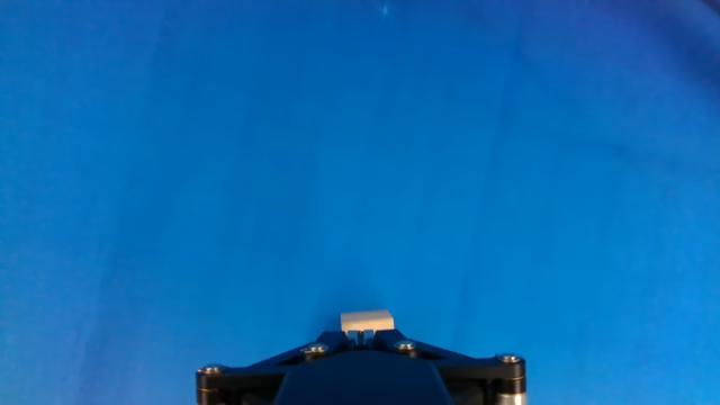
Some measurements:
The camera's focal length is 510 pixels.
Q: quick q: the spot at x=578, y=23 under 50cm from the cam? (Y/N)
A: Y
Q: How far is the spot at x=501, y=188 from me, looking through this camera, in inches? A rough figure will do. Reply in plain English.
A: Looking through the camera, the spot at x=501, y=188 is about 13in away.
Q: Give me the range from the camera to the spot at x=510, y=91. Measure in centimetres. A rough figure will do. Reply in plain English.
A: From where the picture was taken, the spot at x=510, y=91 is about 33cm away.
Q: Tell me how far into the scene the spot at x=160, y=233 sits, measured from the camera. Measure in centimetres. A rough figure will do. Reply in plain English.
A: The camera is separated from the spot at x=160, y=233 by 31cm.
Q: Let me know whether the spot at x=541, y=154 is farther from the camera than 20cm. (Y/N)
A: Y
